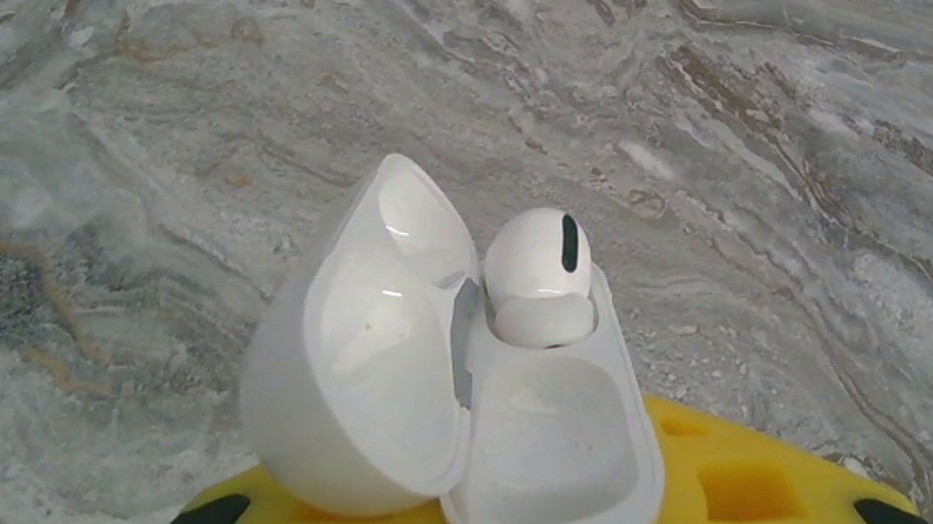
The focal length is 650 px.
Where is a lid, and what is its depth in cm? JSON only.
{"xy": [356, 420], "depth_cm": 5.5}
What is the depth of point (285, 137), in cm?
26.8
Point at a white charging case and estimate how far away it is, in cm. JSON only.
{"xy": [386, 403], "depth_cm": 5.8}
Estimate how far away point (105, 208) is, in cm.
22.8
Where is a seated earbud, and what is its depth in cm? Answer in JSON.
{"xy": [538, 262], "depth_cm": 8.2}
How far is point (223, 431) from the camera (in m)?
0.211
